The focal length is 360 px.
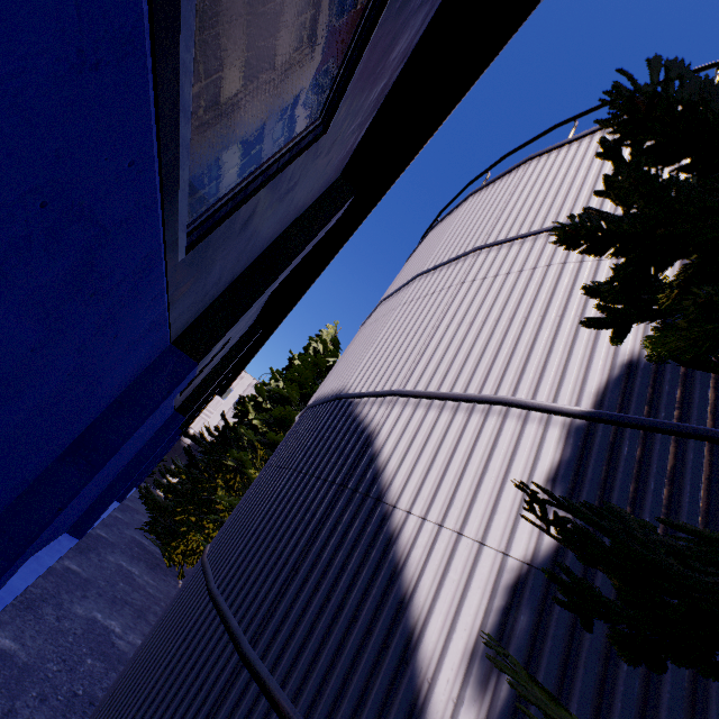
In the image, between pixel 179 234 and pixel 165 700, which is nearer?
pixel 179 234

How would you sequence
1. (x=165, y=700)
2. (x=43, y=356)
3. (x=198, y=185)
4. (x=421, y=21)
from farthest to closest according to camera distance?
(x=421, y=21)
(x=165, y=700)
(x=198, y=185)
(x=43, y=356)

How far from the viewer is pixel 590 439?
2986 millimetres

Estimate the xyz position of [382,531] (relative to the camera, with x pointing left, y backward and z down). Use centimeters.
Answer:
(-22, -341, 163)

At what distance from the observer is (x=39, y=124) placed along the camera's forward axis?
4.28 ft

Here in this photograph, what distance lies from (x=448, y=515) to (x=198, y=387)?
13.8 meters

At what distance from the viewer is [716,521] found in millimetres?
2307

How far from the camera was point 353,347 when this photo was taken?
7.69m

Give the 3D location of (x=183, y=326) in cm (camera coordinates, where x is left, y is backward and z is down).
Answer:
(265, -542, -50)

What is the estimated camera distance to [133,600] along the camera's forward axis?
10547 mm

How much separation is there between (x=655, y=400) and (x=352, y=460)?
3.03 metres

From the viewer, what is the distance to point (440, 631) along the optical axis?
2.59 meters

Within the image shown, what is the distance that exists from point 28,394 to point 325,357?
18.6 metres

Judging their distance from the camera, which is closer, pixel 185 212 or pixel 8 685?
pixel 185 212

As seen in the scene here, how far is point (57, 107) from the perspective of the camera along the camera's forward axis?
1.32 m

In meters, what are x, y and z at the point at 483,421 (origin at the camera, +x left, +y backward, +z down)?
(-1.24, -3.59, 0.62)

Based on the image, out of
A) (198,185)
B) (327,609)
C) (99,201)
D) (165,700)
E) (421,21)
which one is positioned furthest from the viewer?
(421,21)

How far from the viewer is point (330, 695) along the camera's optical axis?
106 inches

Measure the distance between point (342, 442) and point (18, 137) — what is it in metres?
4.16

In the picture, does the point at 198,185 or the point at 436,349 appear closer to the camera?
the point at 198,185

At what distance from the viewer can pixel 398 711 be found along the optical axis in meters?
2.40

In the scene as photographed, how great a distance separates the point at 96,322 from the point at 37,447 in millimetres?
1969

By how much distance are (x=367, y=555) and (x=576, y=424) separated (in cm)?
221
